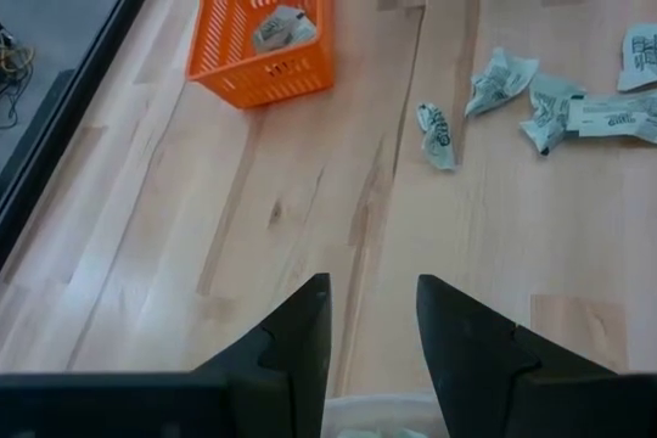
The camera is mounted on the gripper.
[request] Would the pale green packet at (x=552, y=90) have to move leftward in the picture to reach its centre?
[reply] Yes.
[request] To look directly at the pale green packet at (x=552, y=90), should a person sharing the camera's viewpoint turn left or right?
[reply] Right.
